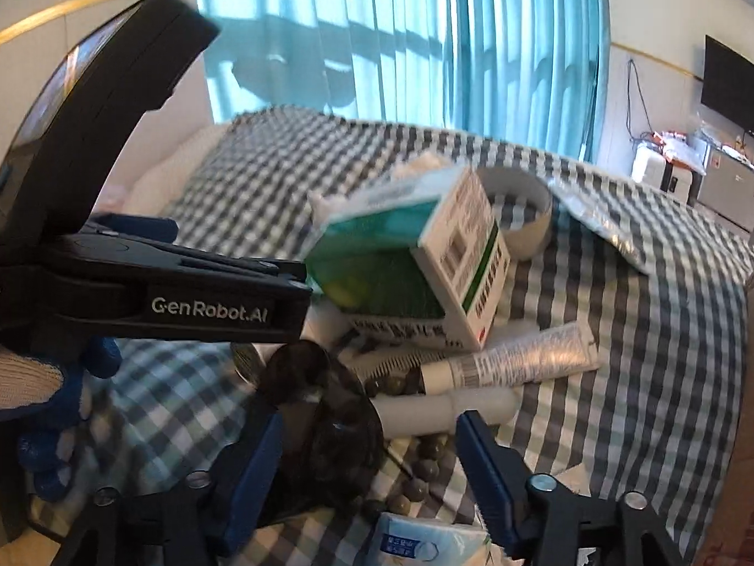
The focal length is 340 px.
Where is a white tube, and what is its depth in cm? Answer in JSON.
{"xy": [406, 417], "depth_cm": 16.0}
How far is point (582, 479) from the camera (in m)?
0.144
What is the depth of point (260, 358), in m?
0.166
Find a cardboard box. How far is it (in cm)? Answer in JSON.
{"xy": [412, 257], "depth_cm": 14.5}
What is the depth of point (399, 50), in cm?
118.0
